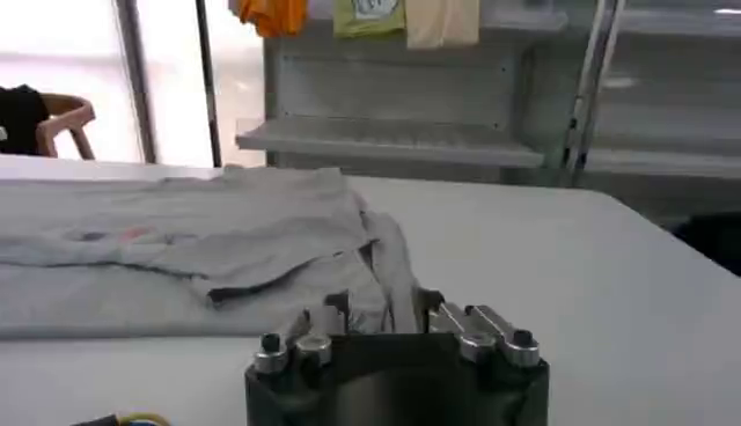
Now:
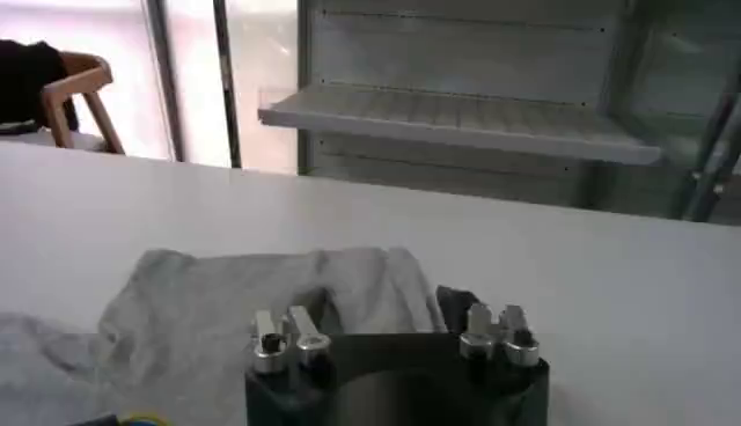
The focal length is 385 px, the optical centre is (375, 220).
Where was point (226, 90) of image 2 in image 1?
[211, 122]
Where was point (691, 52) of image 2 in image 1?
[556, 86]
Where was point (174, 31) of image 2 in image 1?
[152, 75]
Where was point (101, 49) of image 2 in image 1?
[83, 90]
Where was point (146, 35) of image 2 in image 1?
[125, 78]
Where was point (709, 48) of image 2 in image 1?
[563, 83]
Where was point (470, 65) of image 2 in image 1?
[406, 98]
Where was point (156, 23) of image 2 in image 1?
[136, 68]
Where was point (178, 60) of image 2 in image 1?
[156, 99]
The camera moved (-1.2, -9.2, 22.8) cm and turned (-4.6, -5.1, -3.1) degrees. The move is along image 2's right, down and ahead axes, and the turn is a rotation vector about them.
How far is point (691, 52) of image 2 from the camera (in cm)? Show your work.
Match in image 1: (556, 86)
Lens distortion: small
With the camera's turn undone = (556, 86) rotated by (4.6, 5.1, 3.1) degrees = (615, 54)
Shift in x = 615 - 691 = -76 px
Pixels from centre = 615 - 375 = 240 px
Depth = (focal length * move right - pixels from centre * move ahead) / shift = (385 * (-1.2) - 240 * 22.8) / (-76) = (-462 - 5472) / (-76) = -5934 / (-76) = 78.1 cm
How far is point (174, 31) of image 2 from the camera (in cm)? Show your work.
Match in image 1: (152, 75)
Lens distortion: small
With the camera's turn undone = (152, 75) rotated by (4.6, 5.1, 3.1) degrees = (198, 35)
Shift in x = 198 - 174 = 24 px
Pixels from centre = 198 - 375 = -177 px
Depth = (focal length * move right - pixels from centre * move ahead) / shift = (385 * (-1.2) - (-177) * 22.8) / 24 = (-462 - (-4035.6)) / 24 = 3573.6 / 24 = 148.9 cm
